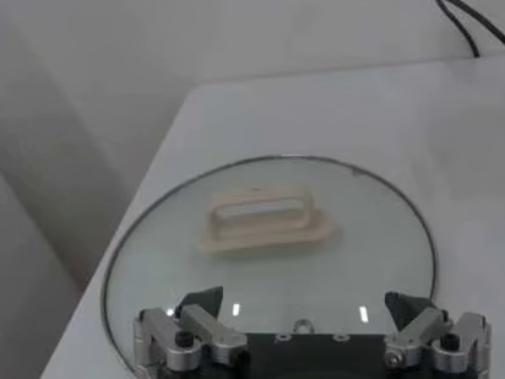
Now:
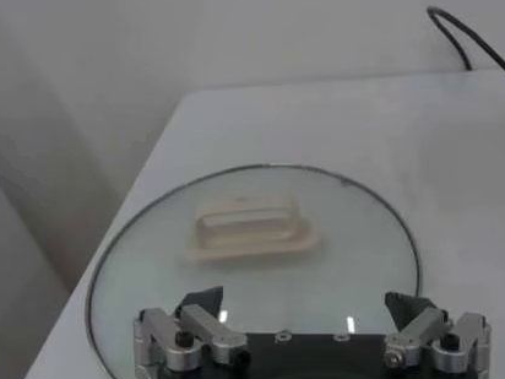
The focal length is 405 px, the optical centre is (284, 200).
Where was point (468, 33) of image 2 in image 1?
[477, 18]
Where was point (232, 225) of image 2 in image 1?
[246, 215]
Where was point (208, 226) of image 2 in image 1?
[222, 217]
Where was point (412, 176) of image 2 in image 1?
[424, 163]
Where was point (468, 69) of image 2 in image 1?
[476, 55]
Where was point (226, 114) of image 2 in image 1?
[233, 107]
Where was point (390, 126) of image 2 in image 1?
[399, 115]
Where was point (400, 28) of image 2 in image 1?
[407, 16]
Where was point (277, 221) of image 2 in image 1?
[291, 211]
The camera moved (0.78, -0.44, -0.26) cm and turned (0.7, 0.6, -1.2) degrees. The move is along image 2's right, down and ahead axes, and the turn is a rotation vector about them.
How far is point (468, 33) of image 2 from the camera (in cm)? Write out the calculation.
In image 1: (477, 18)
Lens distortion: small
Corrected for the turn = (477, 18) rotated by (-0.7, -0.6, 1.2) degrees = (474, 29)
Disparity in x = 474 - 468 = 6 px, too small to triangulate
Depth: about 48.0 cm
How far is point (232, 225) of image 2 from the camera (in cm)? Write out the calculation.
In image 1: (246, 215)
Lens distortion: small
Corrected for the turn = (246, 215) rotated by (-0.7, -0.6, 1.2) degrees = (241, 219)
Disparity in x = 241 - 232 = 9 px, too small to triangulate
Depth: about 31.9 cm
